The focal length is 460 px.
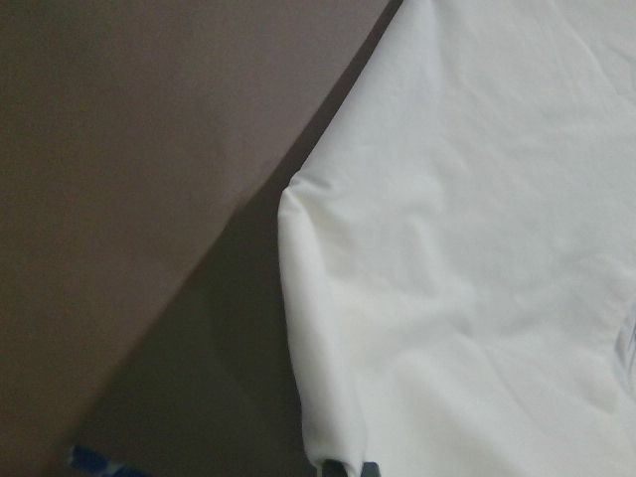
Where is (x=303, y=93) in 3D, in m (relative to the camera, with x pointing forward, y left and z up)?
(0.234, 0.008, 0.075)

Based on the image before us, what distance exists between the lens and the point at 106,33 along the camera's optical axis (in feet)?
0.67

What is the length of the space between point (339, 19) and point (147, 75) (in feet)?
0.34

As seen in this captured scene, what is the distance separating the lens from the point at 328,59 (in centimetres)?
23.9

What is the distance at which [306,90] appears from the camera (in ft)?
0.77

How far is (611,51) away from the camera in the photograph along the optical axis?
323 mm

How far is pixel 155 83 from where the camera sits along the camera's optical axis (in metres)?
0.21

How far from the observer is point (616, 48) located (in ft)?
1.07

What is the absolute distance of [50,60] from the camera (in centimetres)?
19.7

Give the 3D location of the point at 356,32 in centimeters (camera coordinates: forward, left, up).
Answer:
(24.4, -2.0, 11.0)

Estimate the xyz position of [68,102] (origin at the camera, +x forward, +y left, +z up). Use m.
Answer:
(0.199, 0.108, 0.060)

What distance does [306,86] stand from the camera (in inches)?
9.25

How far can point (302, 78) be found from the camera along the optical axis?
23.5cm
